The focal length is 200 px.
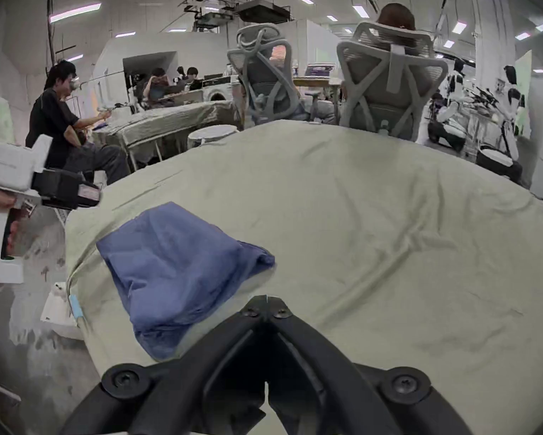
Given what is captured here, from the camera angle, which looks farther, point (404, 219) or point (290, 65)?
point (290, 65)

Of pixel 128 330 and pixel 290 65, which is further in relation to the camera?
pixel 290 65

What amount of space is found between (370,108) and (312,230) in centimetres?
87.1

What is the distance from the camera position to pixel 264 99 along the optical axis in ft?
4.347

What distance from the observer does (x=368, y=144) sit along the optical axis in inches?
27.20

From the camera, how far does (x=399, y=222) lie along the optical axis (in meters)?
0.320

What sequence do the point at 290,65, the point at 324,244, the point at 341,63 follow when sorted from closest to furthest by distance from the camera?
the point at 324,244 → the point at 341,63 → the point at 290,65

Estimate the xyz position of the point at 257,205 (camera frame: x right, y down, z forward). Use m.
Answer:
(-0.027, -0.023, 0.384)

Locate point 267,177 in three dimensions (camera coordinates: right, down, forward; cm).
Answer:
(-1.0, -9.6, 48.0)

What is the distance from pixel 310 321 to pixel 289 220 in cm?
17.9

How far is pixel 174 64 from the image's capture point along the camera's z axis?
484.1 cm

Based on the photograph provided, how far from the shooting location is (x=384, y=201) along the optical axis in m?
0.374

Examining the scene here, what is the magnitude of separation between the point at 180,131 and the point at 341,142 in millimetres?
1352

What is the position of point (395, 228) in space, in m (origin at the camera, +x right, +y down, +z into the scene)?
(0.214, 0.021, 0.308)

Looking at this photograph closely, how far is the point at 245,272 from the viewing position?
0.779 ft

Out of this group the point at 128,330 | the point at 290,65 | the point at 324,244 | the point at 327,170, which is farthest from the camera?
the point at 290,65

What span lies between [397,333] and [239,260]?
0.202m

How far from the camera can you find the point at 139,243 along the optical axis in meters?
0.239

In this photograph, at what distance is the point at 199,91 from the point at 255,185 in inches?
104.05

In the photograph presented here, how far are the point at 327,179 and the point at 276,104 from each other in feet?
3.857

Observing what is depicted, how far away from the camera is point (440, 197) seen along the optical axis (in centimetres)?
37.8

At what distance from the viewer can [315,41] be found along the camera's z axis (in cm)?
492.5
